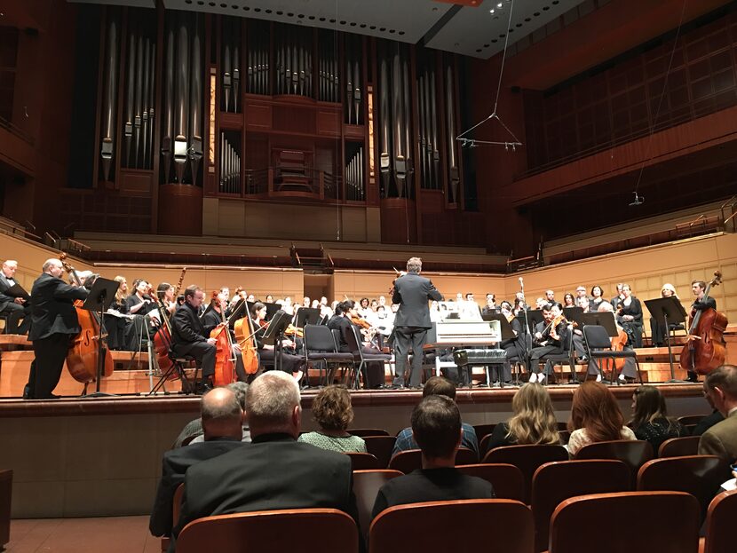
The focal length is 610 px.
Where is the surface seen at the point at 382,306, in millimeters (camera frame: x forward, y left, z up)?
(10250, -230, -504)

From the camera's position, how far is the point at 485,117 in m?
16.5

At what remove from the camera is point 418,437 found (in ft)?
5.92

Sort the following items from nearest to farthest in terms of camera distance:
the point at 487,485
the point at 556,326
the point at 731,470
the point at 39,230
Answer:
the point at 487,485
the point at 731,470
the point at 556,326
the point at 39,230

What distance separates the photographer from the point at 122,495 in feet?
13.8

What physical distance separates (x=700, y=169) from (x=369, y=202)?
756 cm

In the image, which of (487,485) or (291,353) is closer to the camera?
(487,485)

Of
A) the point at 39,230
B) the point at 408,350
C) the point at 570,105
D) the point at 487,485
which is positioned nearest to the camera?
the point at 487,485

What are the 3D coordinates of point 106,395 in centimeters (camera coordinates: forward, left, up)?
(501, 214, -97)

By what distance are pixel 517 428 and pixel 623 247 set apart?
10.9m

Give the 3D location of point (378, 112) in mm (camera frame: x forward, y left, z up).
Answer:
(15875, -264, 4251)

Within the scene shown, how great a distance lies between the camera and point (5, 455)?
412cm

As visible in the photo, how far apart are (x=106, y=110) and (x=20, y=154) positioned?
8.27ft

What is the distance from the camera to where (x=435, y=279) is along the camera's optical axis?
13.8 meters

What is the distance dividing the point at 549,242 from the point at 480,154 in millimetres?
3126

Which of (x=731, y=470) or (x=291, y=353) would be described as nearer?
(x=731, y=470)

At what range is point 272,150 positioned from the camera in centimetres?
1523

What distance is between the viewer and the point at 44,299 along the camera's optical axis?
15.8 feet

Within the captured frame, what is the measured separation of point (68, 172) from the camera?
14.3m

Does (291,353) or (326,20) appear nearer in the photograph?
(291,353)

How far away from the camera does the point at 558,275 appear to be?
44.8 ft

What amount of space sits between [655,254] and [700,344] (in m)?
5.94

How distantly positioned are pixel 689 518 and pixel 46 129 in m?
14.4
